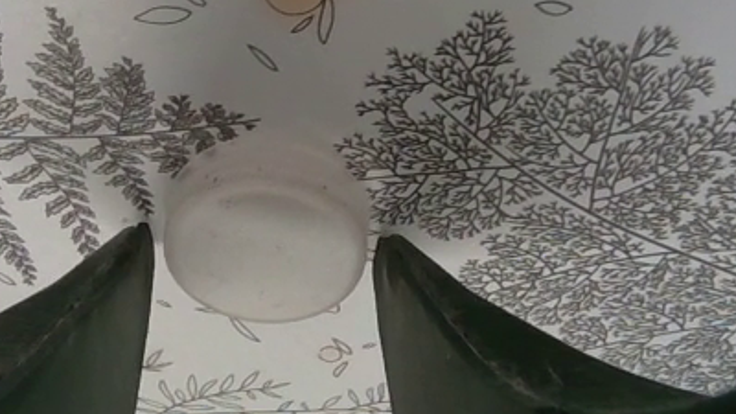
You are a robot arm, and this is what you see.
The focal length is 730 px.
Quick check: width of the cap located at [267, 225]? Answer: Maybe 4.2 cm.
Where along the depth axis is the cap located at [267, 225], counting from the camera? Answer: The camera is 13.5 cm from the cap located at [267, 225].
